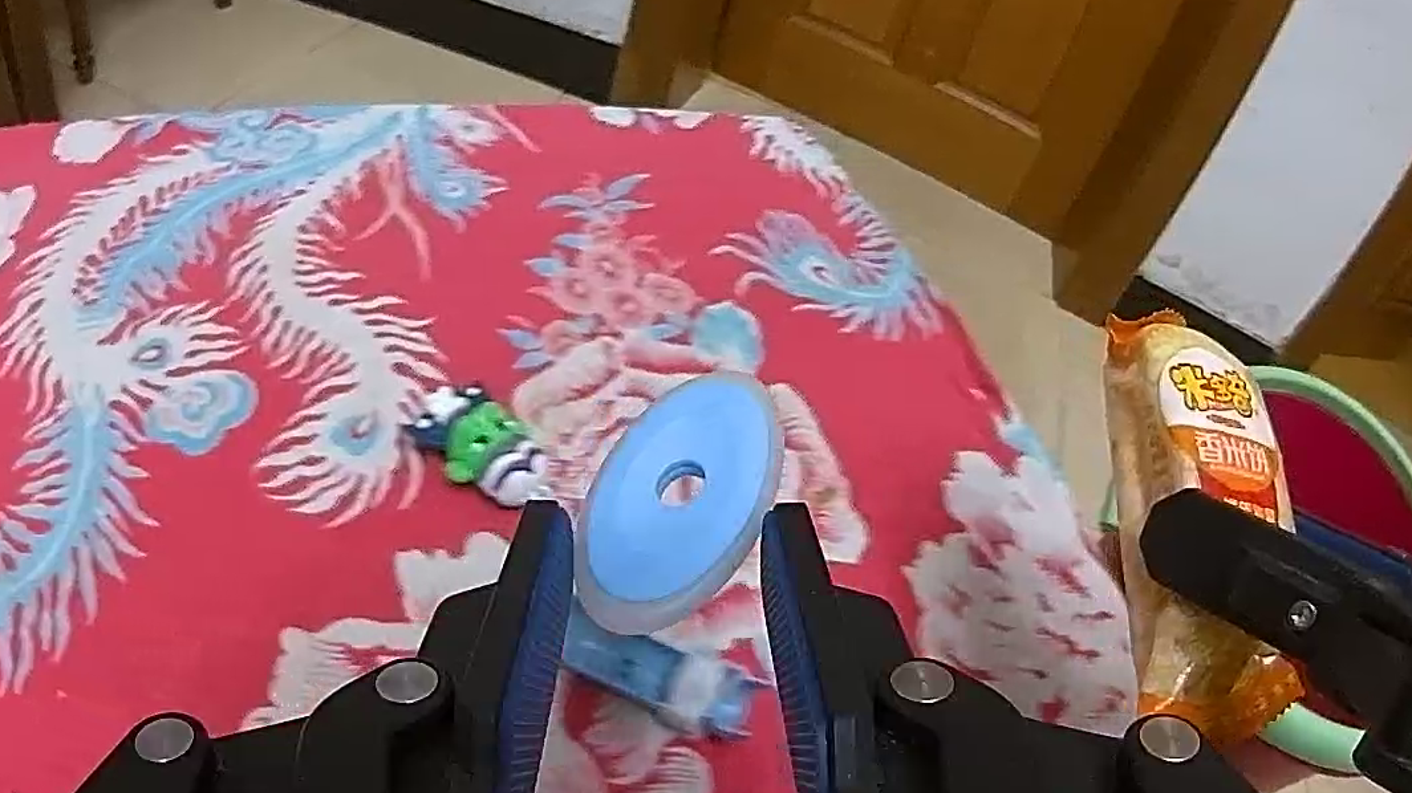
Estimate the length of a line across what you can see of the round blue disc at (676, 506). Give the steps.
True span ~ 5.0 cm
Opposite edges: (607, 629), (749, 378)
Apparent span = sqrt((749 - 607)**2 + (629 - 378)**2) = 288 px
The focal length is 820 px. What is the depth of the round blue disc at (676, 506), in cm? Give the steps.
Depth = focal length * true span / apparent span = 820 * 5.0 / 288 = 14.2 cm
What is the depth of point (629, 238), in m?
0.34
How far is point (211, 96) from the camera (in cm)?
127.7
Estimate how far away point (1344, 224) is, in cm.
104.4
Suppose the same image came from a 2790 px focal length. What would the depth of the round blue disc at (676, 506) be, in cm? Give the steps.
Depth = focal length * true span / apparent span = 2790 * 5.0 / 288 = 48.4 cm
